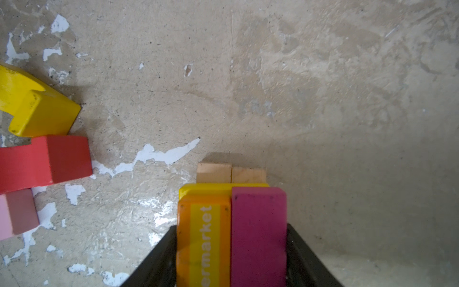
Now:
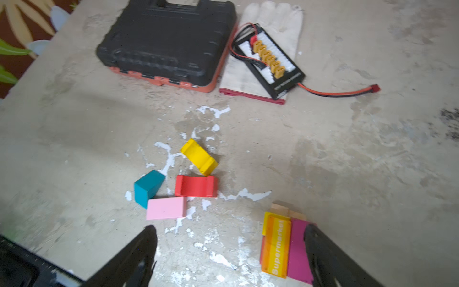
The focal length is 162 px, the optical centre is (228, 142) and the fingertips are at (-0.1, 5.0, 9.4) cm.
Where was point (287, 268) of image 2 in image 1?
out of view
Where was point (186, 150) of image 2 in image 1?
out of view
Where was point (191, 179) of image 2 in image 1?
[11, 153]
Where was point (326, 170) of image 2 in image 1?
[298, 74]
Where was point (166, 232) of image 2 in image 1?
[7, 262]
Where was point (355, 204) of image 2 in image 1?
[349, 129]
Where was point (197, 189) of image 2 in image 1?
[30, 171]
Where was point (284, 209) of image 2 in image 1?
[223, 169]
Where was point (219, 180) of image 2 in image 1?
[90, 140]
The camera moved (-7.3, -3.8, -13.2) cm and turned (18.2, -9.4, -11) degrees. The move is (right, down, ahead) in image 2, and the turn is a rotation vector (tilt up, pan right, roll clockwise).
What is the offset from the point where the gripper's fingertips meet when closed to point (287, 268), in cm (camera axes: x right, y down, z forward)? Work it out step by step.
Match in image 1: out of view, so can't triangulate
Depth: about 18.5 cm
Right of the camera: about 6.7 cm
Down from the camera: about 13.6 cm
From the fingertips = (right, down, depth) - fingertips = (6.7, 13.6, 18.5) - (-0.1, 5.0, 9.4) = (6.8, 8.6, 9.1) cm
Between the fingers? no
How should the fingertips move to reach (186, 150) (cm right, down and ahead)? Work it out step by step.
Match in image 1: out of view, so can't triangulate
Depth: about 27.0 cm
Right of the camera: about -7.2 cm
Down from the camera: about 1.2 cm
From the fingertips = (right, down, depth) - fingertips = (-7.2, 1.2, 27.0) - (-0.1, 5.0, 9.4) = (-7.1, -3.8, 17.6) cm
Between the fingers? no
